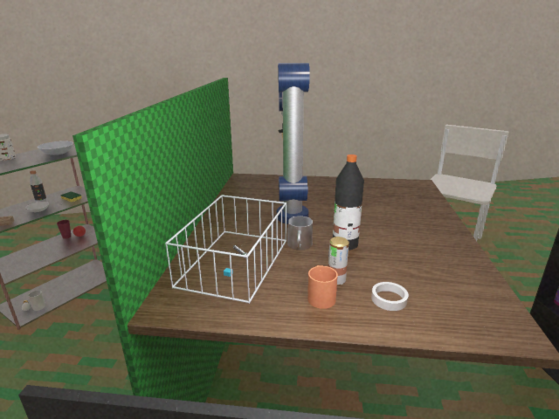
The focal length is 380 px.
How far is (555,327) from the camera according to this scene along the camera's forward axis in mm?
1929

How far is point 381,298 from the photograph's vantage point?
981 mm

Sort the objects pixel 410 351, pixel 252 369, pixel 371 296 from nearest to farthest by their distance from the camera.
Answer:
1. pixel 410 351
2. pixel 371 296
3. pixel 252 369

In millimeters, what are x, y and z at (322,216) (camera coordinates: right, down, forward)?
(171, 29, 1487)

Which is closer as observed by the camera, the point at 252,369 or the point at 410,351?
the point at 410,351

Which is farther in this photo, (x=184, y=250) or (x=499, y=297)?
(x=184, y=250)

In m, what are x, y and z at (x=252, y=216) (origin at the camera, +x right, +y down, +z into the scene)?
(-0.105, 0.029, 1.490)

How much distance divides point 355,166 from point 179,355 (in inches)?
34.47

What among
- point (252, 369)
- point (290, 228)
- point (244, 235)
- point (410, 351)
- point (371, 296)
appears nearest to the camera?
point (410, 351)

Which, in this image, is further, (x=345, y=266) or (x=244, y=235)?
(x=244, y=235)

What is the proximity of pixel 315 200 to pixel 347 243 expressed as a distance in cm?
62.8

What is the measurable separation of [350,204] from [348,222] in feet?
0.202

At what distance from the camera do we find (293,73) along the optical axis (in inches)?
49.35

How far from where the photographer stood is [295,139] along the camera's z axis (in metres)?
1.334

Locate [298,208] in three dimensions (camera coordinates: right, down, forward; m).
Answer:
(0.071, -0.005, 1.429)

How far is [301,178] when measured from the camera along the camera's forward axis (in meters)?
1.397

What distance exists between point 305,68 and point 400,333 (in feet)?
2.849

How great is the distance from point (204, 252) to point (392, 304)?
1.987ft

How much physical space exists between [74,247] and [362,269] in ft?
6.207

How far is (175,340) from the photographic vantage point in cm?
126.4

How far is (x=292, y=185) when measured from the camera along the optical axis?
4.535 feet

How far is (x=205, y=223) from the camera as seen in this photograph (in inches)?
56.54

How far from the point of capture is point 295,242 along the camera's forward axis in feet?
4.086
